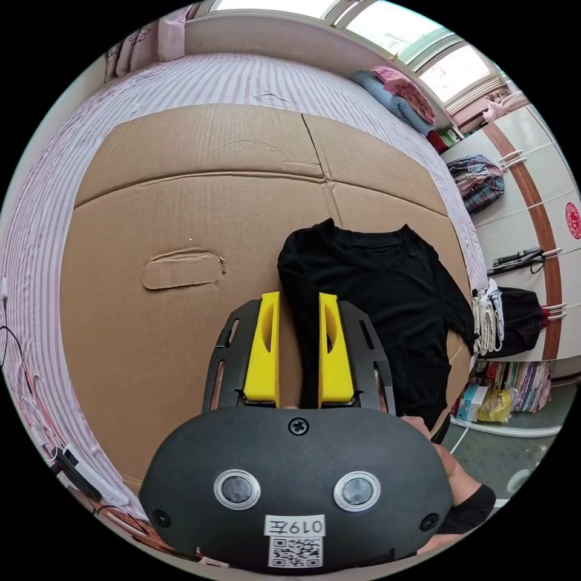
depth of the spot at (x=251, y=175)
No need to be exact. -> 28 centimeters.
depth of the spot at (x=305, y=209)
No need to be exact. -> 31 centimeters.
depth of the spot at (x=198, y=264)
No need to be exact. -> 23 centimeters.
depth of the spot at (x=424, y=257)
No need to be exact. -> 42 centimeters.
